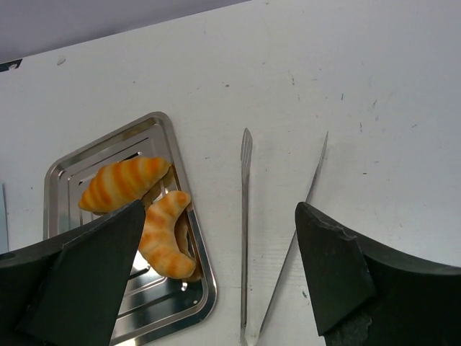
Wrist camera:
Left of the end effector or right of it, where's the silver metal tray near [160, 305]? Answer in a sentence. Pretty sure it's left.
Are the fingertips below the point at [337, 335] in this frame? No.
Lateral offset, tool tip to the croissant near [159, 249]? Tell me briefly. Approximately 84 mm left.
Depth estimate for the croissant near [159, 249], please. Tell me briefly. Around 355 mm.
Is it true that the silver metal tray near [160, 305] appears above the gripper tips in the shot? No.
